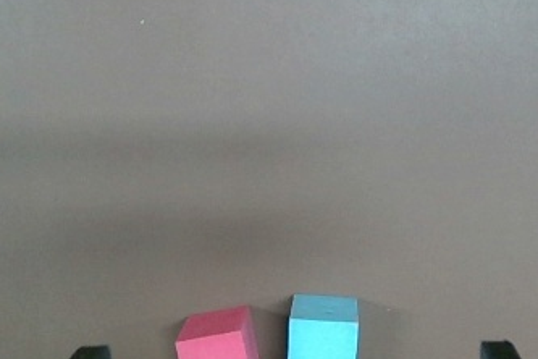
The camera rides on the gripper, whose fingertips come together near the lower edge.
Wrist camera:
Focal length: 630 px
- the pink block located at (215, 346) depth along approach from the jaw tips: 37 cm.
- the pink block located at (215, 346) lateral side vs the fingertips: Left.
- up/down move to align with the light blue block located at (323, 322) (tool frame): Down 16 cm.
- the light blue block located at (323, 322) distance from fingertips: 40 cm.
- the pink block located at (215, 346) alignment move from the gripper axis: Left 9 cm and down 18 cm.
